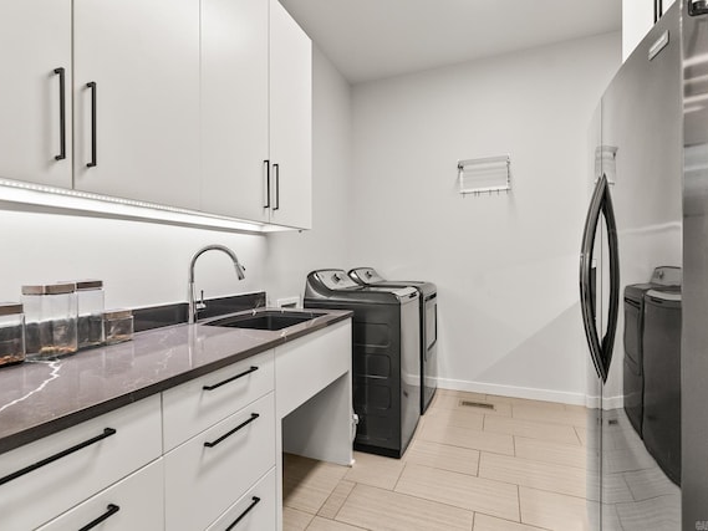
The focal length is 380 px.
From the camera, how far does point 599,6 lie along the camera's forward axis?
8.21 ft

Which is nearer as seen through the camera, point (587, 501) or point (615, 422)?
point (615, 422)

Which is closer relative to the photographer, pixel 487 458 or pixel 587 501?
pixel 587 501

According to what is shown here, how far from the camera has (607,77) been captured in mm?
2834

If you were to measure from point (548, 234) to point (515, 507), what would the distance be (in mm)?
1999

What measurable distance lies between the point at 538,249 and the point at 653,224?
92.1 inches

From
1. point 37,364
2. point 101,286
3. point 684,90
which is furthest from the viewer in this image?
point 101,286

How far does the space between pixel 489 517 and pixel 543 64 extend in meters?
3.11

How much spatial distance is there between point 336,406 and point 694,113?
6.19 feet

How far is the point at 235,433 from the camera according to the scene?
3.73ft

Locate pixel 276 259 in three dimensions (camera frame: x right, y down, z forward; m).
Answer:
(-0.51, -0.04, 2.46)

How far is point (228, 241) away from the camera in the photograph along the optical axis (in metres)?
2.04

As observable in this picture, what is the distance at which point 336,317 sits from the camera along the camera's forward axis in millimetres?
1877

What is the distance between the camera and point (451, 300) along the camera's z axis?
3.27m

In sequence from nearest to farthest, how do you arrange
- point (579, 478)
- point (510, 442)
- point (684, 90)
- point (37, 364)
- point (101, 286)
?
point (684, 90) → point (37, 364) → point (101, 286) → point (579, 478) → point (510, 442)

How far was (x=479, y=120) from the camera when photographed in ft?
10.4

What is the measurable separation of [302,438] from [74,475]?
1.65 metres

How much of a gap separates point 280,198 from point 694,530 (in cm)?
178

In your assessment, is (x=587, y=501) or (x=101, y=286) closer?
(x=101, y=286)

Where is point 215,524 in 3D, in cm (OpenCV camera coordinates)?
(-39, 72, 105)

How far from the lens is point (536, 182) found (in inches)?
119

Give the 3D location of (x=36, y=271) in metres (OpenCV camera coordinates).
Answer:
(-1.00, 0.02, 1.18)

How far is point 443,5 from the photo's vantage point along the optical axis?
244 centimetres
